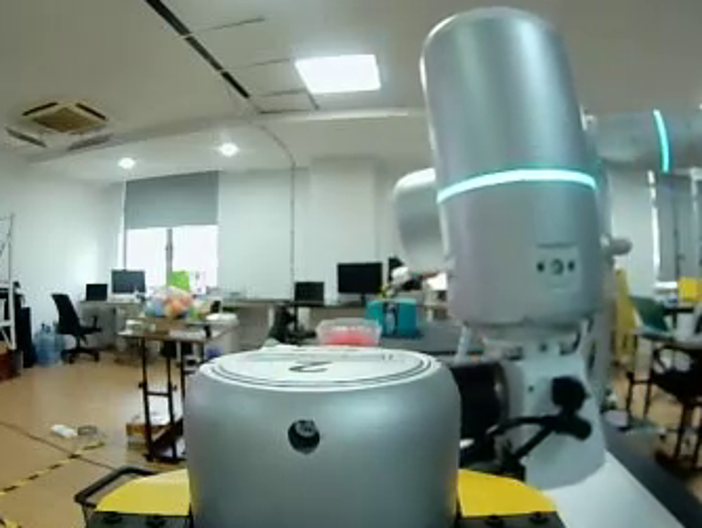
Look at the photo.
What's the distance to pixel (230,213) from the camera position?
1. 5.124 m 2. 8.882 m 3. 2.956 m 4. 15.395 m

1.

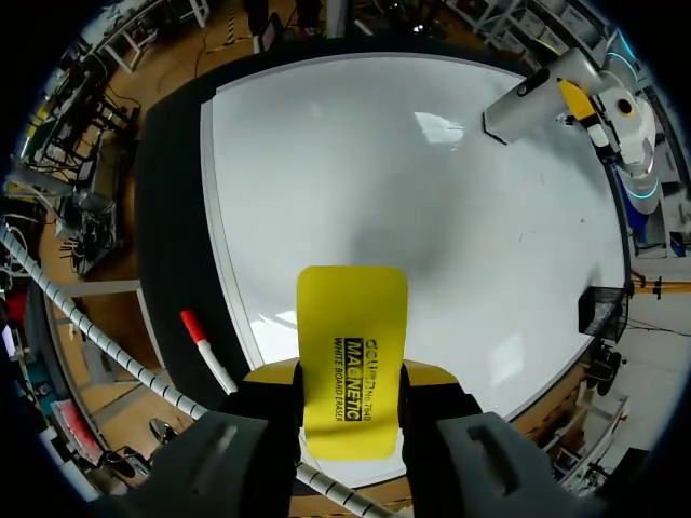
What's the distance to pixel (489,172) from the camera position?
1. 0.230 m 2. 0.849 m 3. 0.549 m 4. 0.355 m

1.

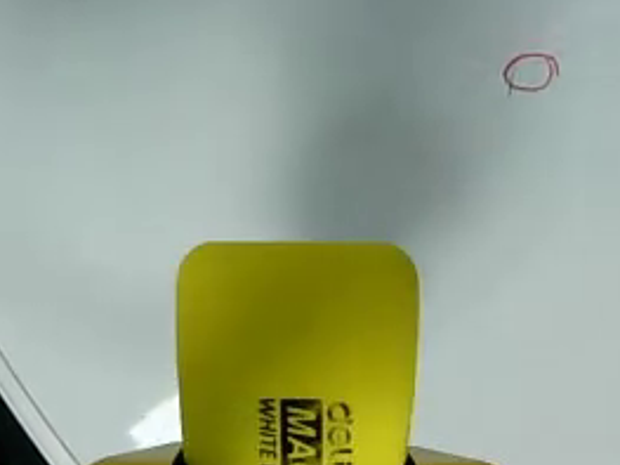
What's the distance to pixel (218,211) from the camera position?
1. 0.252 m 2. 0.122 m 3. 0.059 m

1.

